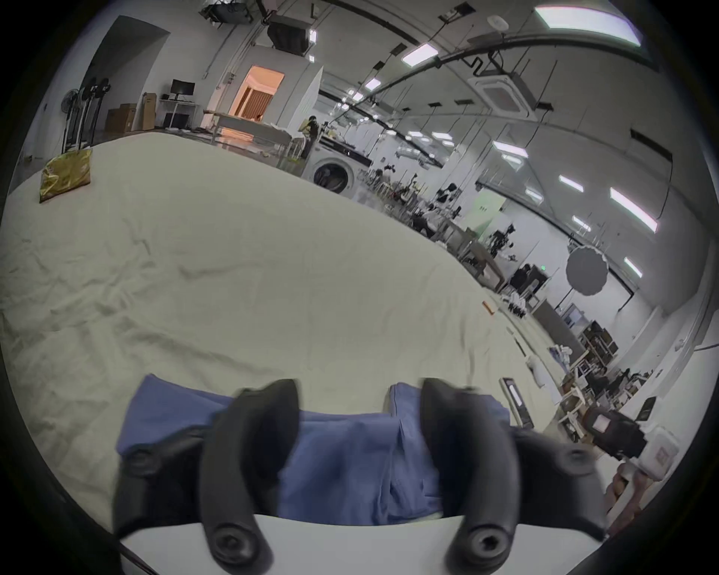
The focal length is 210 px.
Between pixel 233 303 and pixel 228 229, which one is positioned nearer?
pixel 233 303

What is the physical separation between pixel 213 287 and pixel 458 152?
8.39 meters

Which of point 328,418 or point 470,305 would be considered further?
point 470,305

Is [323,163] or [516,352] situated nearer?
[516,352]

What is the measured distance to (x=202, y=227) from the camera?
29.0 cm

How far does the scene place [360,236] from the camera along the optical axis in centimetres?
65.4

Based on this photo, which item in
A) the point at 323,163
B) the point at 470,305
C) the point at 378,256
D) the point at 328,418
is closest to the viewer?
the point at 328,418

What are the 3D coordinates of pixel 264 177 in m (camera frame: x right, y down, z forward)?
(-0.351, -0.405, 0.660)

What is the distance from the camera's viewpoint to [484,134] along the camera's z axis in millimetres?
5379

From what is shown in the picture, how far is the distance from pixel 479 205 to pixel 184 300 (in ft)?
21.73

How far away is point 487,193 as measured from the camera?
503.1 cm

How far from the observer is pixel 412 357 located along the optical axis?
33.2cm

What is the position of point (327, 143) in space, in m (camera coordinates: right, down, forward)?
(-0.311, -1.388, 1.720)

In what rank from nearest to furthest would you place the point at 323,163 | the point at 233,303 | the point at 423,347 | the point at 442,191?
the point at 233,303, the point at 423,347, the point at 323,163, the point at 442,191

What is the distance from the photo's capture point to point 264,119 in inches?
181.68

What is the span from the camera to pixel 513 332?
79.2 centimetres

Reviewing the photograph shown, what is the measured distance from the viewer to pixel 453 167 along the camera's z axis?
6192 mm

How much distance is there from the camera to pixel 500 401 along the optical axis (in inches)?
13.97

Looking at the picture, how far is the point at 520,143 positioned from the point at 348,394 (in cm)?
1014.8

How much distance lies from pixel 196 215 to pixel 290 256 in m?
0.20

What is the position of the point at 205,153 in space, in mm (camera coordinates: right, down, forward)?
(-616, -535, 582)

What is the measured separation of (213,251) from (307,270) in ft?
0.54

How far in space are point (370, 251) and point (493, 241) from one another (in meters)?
4.68
